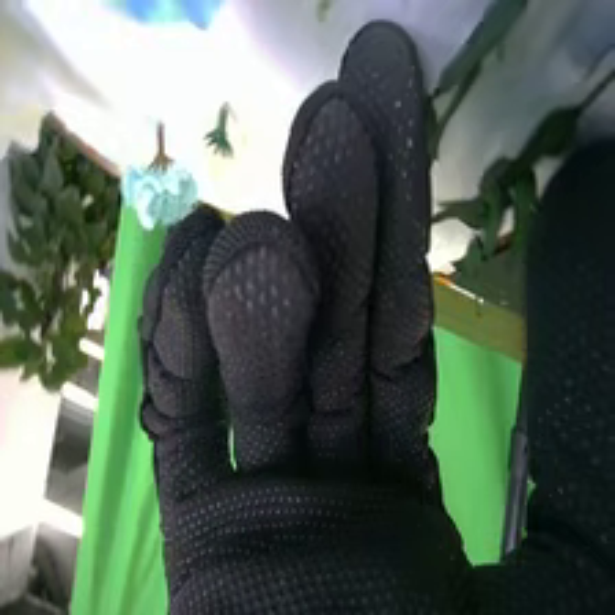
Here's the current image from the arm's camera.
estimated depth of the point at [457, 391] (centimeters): 112
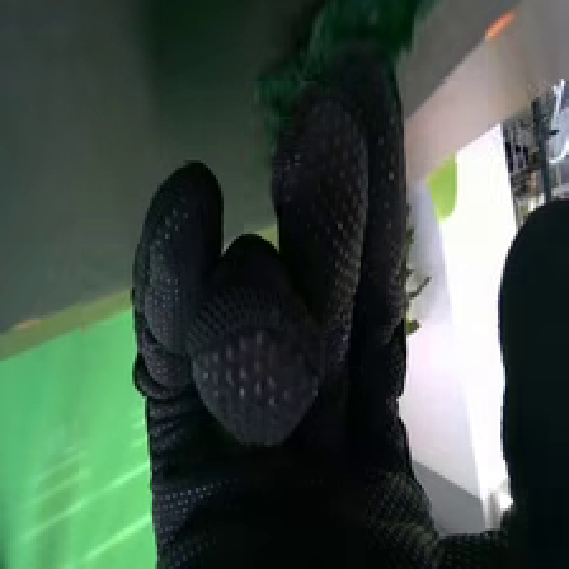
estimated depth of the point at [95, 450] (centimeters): 105
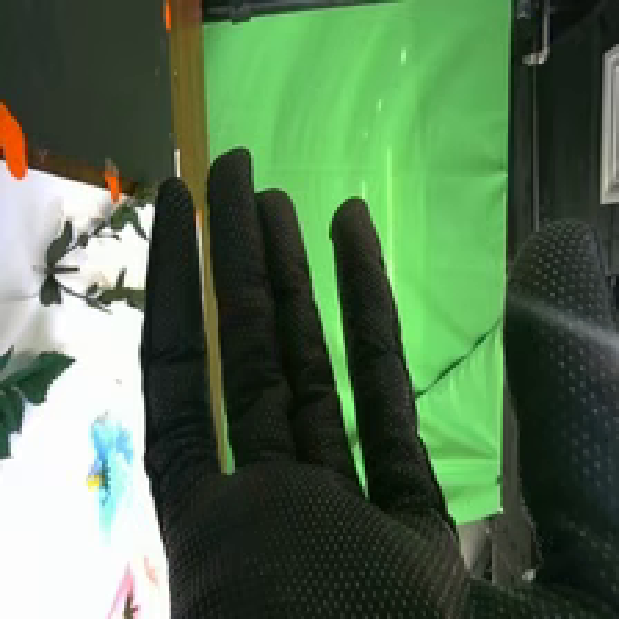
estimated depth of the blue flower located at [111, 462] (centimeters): 23
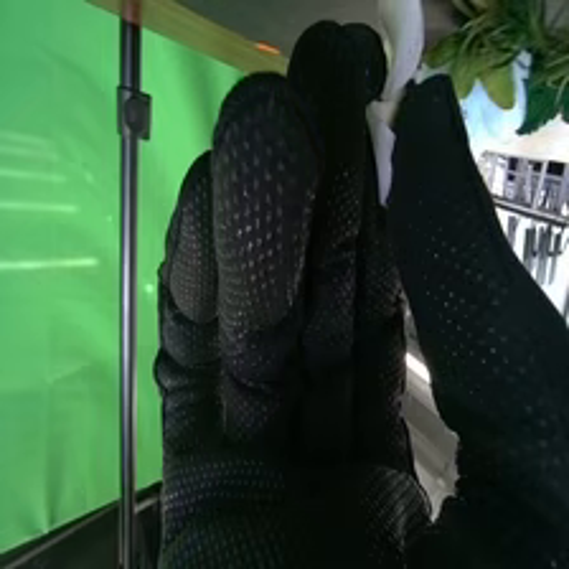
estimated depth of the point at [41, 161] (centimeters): 85
